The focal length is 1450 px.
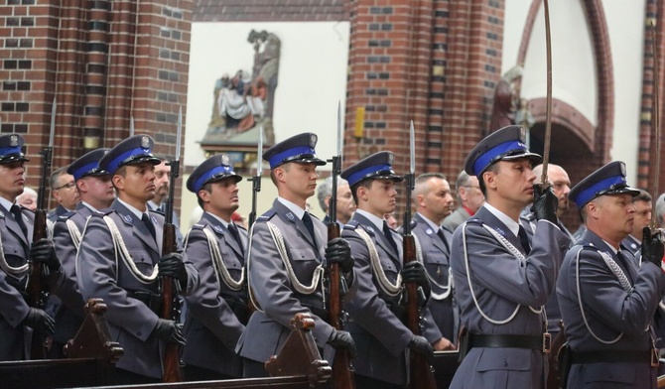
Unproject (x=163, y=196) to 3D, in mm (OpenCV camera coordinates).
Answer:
(-1228, 18, 10500)

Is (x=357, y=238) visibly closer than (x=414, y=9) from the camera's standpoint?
Yes

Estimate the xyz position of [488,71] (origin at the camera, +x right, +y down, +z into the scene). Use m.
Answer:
(1.64, -1.28, 15.16)

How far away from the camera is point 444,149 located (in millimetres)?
14805

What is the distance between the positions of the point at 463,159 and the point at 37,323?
7431mm

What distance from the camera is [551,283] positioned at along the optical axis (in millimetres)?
6445

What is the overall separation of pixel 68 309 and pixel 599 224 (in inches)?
125

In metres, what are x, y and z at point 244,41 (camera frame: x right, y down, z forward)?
(-1.17, -2.04, 19.23)

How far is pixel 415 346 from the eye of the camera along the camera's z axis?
8133mm

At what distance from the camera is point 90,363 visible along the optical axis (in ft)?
23.3

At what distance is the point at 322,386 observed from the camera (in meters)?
6.89

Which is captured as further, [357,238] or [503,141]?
[357,238]

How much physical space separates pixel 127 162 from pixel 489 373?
8.20ft

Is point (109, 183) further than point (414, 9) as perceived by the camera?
No

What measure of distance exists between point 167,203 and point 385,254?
1608mm

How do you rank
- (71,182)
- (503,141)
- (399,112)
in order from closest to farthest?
(503,141)
(71,182)
(399,112)

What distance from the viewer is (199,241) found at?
8766 millimetres

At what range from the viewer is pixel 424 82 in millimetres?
14688

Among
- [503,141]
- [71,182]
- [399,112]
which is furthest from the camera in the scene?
[399,112]

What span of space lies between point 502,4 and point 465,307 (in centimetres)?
914

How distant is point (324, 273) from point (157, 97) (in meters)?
3.84

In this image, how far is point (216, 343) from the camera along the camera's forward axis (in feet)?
28.2

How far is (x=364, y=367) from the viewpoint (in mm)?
8375
